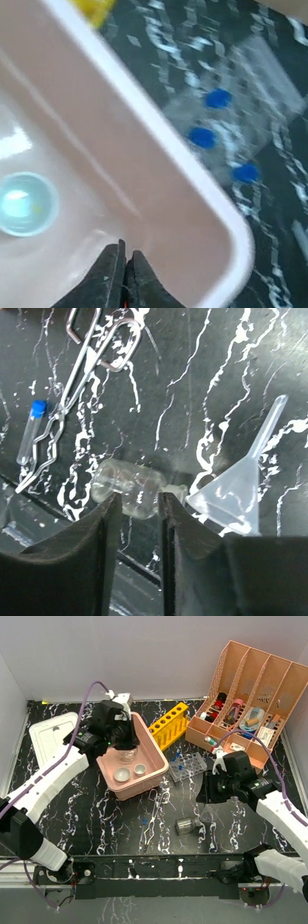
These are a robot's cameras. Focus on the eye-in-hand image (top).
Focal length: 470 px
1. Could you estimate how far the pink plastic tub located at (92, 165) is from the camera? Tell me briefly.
Roughly 13.3 inches from the viewpoint.
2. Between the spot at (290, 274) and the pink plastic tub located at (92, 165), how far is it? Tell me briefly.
Roughly 8.9 inches.
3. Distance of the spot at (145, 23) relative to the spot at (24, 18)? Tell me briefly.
~6.6 inches
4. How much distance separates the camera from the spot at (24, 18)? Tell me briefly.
Somewhere near 9.9 inches.
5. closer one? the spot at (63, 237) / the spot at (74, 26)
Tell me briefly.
That would be the spot at (74, 26).
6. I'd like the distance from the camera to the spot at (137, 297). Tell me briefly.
Around 3.7 inches.
